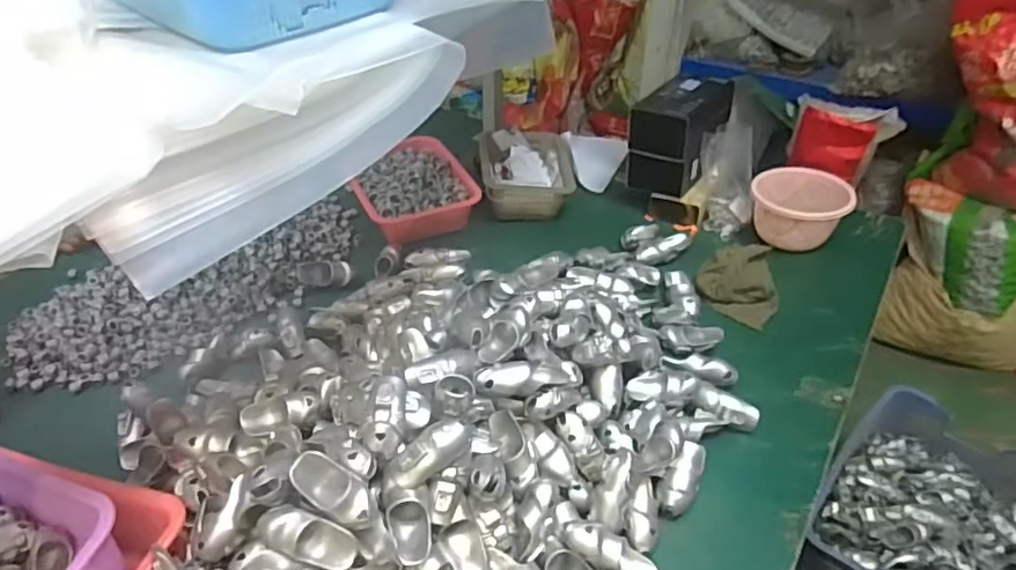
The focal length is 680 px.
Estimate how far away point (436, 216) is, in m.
1.149
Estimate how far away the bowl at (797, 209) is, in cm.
107.9
